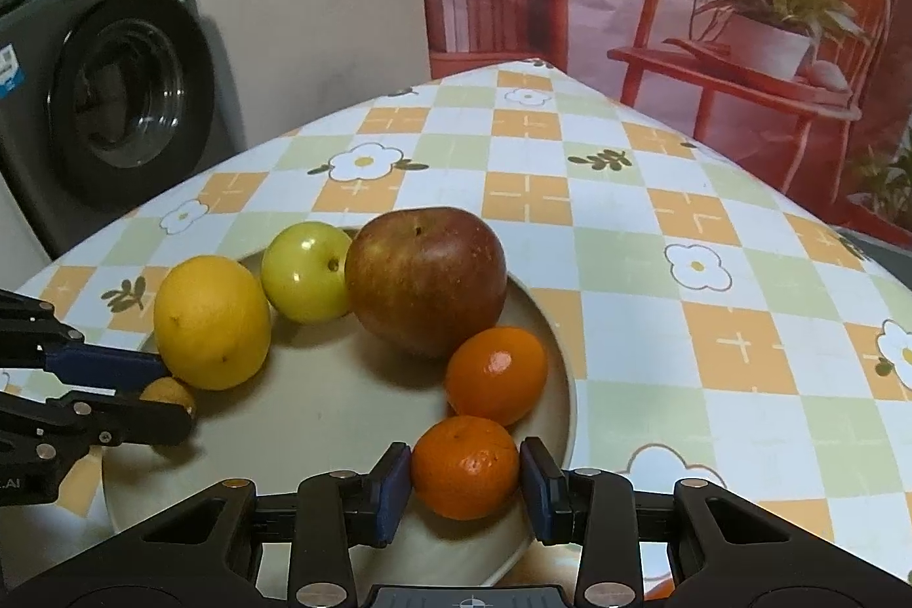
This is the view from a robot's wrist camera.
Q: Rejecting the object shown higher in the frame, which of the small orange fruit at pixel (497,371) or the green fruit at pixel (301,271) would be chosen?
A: the small orange fruit
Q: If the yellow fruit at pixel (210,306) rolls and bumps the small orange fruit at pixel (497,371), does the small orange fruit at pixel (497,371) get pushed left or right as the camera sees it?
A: right
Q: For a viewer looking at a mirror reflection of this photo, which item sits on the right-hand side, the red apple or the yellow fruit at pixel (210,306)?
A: the yellow fruit
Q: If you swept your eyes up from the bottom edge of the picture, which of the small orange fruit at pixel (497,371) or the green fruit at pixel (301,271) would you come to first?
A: the small orange fruit
